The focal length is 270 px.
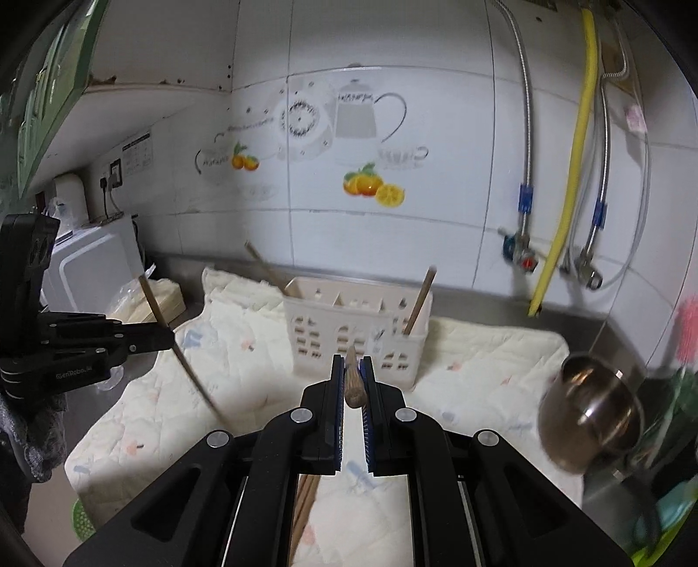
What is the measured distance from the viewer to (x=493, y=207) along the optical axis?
356 mm

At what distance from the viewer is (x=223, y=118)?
1.294ft

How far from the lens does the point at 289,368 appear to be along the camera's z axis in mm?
423

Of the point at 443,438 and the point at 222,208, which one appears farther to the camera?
the point at 222,208

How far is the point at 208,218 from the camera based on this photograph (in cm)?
51.5

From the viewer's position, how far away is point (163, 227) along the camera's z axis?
56.9 centimetres

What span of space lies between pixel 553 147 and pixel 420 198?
0.24 m

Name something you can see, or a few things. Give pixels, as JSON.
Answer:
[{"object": "round stainless steel pot", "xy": [589, 415]}]

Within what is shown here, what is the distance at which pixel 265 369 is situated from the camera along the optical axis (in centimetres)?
41.8

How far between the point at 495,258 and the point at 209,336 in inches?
21.13

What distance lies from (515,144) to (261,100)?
0.42m

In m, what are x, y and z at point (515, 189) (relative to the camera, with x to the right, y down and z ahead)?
(0.256, -0.165, 0.329)

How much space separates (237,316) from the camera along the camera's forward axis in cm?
52.1

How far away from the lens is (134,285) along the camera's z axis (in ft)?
1.48

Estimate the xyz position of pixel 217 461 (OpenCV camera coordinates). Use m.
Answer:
(-0.035, 0.044, 0.055)

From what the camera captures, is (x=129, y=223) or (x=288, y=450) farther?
(x=129, y=223)

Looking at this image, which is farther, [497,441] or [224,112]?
[224,112]

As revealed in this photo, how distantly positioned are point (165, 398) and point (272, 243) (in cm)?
34.7
